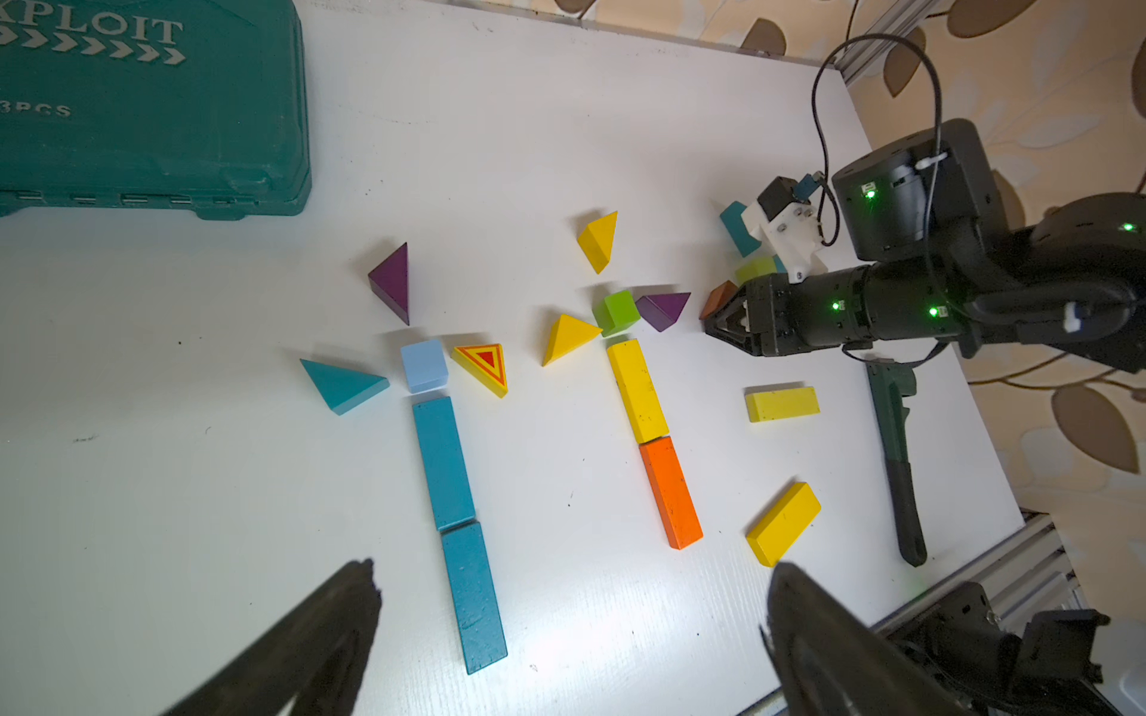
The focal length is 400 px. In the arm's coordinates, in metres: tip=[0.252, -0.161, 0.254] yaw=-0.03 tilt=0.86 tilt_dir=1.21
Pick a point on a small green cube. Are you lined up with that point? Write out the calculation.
Small green cube: at (615, 314)
Where the gripper would land if lowered vertically: (465, 530)
Offset right in the picture ~ 0.118 m
Offset up in the picture ~ 0.173 m
Picture right, in the arm's axes = (cos(yaw), sin(yaw)) = (cos(-0.03), sin(-0.03)) = (1.000, -0.030)
Picture up, in the arm's axes = (-sin(yaw), cos(yaw)) = (0.030, 1.000)
Move = offset right * picture right + offset up * picture up = 0.118 * (1.000, -0.030) + 0.173 * (0.030, 1.000) = (0.123, 0.169) m
New position = tip + move = (0.252, -0.161) + (0.123, 0.169) = (0.375, 0.008) m
Distance to move = sqrt(0.123**2 + 0.169**2) = 0.209 m
Lined up (within 0.02 m)? 0.209 >= 0.02, so no
